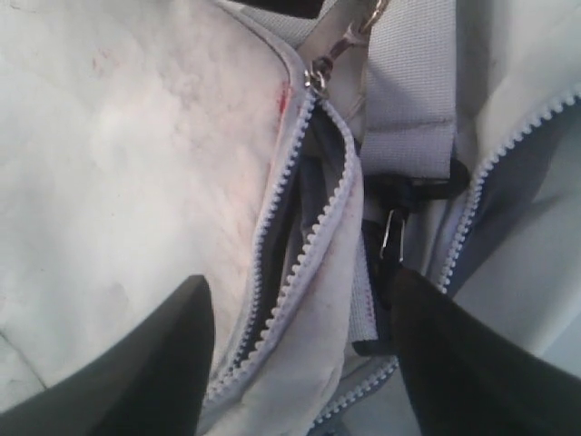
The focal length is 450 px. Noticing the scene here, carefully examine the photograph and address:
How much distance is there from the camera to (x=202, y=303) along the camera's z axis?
0.354 feet

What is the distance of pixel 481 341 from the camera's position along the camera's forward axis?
0.08 metres

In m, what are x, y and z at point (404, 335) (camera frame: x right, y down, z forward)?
(0.027, 0.033, 0.107)

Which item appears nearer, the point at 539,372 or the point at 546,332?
the point at 539,372

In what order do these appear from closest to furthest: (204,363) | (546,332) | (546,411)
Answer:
(546,411) → (204,363) → (546,332)

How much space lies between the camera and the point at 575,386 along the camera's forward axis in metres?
0.07

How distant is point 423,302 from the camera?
9.7 centimetres

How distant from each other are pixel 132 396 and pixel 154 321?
0.03 meters

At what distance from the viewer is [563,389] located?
0.214ft

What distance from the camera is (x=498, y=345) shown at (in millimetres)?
81

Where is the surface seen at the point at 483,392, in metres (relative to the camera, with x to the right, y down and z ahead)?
(0.028, 0.029, 0.066)

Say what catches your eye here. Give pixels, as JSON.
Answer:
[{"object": "parted zipper teeth", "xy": [310, 250]}, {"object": "slider", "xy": [317, 78]}]

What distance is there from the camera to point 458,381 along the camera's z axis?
2.98 inches

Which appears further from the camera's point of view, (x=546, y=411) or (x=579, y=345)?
(x=579, y=345)

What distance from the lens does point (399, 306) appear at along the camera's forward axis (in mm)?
110

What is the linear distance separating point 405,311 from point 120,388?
0.06 metres
